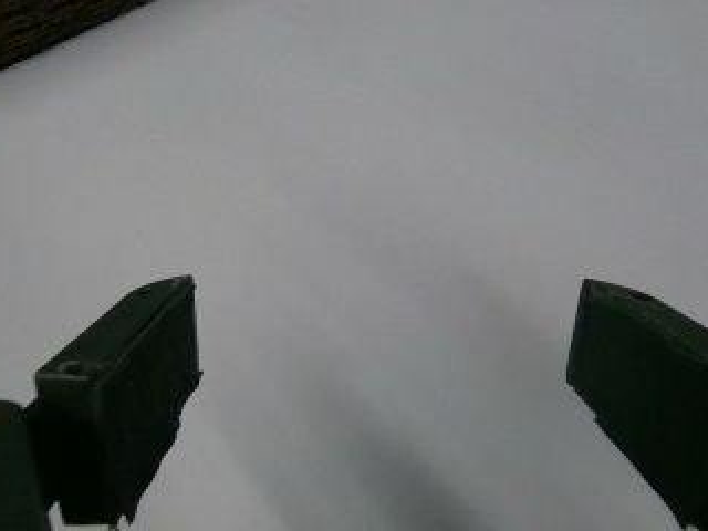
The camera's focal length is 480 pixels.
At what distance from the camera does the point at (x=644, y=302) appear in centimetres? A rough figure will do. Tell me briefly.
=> It's 9cm away.
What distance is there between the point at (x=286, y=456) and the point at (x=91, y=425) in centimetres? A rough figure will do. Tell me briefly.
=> Around 10cm.
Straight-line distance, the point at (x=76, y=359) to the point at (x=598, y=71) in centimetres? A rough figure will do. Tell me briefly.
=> Approximately 28cm.
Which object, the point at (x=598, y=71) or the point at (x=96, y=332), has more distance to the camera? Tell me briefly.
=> The point at (x=598, y=71) is further away.
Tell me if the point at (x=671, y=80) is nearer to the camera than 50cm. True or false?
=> true
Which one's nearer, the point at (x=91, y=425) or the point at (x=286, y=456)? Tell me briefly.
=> The point at (x=91, y=425) is closer.
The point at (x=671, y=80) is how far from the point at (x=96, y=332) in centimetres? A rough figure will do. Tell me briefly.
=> Around 28cm.
